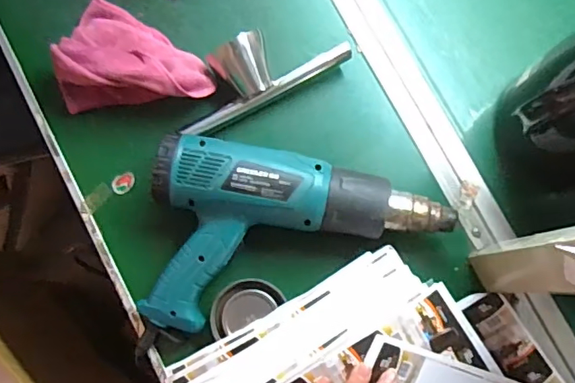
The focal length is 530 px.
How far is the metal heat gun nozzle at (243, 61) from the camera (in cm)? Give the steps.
Endpoints: (226, 42), (262, 94)
Actual span ≈ 6.3 cm
Span in pixels = √((262 - 226)² + (94 - 42)²) = 63 px
Depth = focal length · actual span / span in pixels = 530 · 6.3 / 63 = 53.0 cm
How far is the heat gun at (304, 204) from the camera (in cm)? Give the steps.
Endpoints: (153, 189), (458, 222)
Actual span ≈ 28.4 cm
Span in pixels = √((458 - 153)² + (222 - 189)²) = 307 px
Depth = focal length · actual span / span in pixels = 530 · 28.4 / 307 = 49.0 cm
